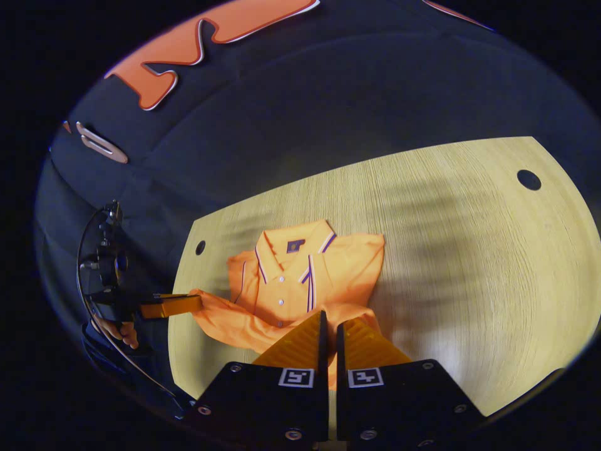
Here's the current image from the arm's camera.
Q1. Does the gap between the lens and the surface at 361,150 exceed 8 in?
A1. yes

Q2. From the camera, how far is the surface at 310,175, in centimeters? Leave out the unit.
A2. 45.1

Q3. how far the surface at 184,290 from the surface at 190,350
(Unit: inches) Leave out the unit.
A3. 8.2

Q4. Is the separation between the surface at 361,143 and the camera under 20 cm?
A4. no

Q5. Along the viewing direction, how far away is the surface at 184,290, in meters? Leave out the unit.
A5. 0.506

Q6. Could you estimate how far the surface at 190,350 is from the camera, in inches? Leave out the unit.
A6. 14.6

